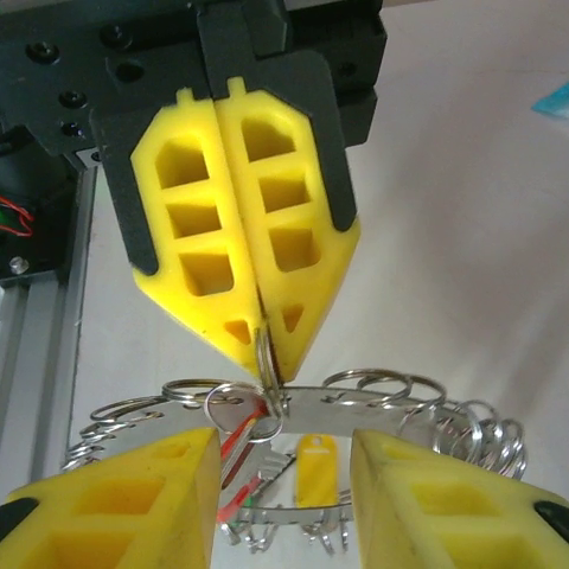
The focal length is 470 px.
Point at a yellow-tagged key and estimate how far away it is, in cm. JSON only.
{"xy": [318, 449], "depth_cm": 25.9}
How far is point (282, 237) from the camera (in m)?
0.103
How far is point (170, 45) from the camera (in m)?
0.107
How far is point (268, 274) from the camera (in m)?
0.101
